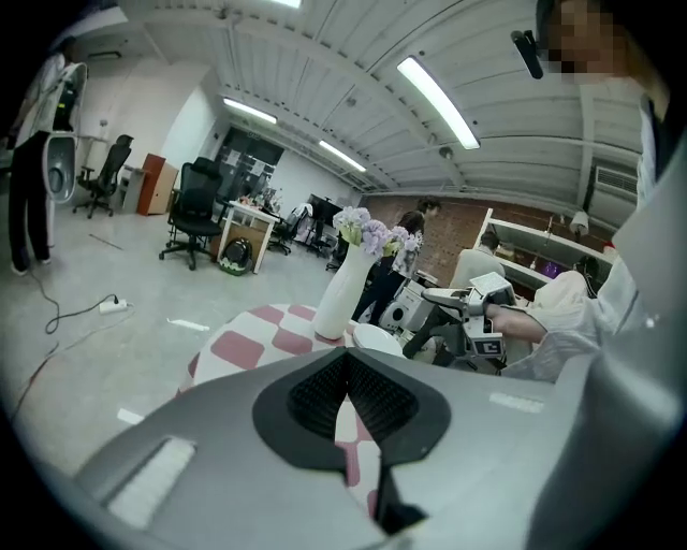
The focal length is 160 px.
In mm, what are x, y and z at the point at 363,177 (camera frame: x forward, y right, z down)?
(4372, 508, -2754)

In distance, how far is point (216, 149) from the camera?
3128mm

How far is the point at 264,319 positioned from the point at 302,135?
182.79 inches

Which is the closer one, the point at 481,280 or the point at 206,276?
the point at 481,280

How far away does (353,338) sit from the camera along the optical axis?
1.390 feet

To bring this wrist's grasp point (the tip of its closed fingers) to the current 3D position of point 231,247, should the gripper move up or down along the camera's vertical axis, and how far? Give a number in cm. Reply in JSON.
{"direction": "up", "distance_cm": 31.5}

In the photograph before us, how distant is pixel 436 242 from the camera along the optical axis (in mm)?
2762

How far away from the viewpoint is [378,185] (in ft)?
14.84

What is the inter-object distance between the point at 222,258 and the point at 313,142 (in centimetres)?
373.4

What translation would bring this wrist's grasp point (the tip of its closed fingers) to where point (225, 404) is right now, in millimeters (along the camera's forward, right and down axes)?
(-60, -62, 6)

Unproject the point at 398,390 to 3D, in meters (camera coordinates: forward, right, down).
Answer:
(0.065, 0.025, 0.056)

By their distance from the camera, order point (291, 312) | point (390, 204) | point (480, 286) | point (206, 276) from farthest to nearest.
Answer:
point (390, 204) → point (206, 276) → point (291, 312) → point (480, 286)

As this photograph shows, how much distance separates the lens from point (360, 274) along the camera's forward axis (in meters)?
0.37

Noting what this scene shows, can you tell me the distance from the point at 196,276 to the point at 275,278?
982 millimetres

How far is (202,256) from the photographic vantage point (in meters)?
1.61

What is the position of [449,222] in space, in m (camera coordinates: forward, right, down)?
(2.624, 1.891, -0.890)

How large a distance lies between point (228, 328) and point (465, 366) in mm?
2360

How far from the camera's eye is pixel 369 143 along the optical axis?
2.85 metres

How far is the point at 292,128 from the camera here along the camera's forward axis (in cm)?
303.5

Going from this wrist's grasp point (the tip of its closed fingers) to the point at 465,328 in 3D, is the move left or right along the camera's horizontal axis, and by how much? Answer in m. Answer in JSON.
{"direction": "right", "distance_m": 0.203}

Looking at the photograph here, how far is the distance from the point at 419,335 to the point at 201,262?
245.3 cm

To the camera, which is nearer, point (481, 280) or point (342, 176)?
point (481, 280)

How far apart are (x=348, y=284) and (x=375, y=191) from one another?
16.587 feet

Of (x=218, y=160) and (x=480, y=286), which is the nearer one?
(x=480, y=286)

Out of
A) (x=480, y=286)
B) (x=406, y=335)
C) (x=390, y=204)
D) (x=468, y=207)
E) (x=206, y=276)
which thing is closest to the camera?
(x=480, y=286)

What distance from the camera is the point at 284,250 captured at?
346.5cm

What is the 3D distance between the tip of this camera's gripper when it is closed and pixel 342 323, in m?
0.29
